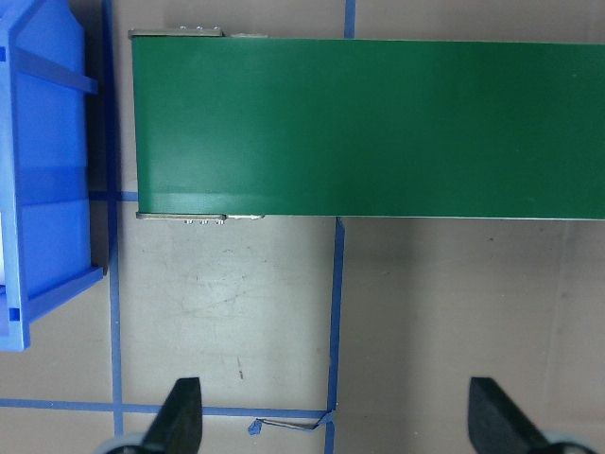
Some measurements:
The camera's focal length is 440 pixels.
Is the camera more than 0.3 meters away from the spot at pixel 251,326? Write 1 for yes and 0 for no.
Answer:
1
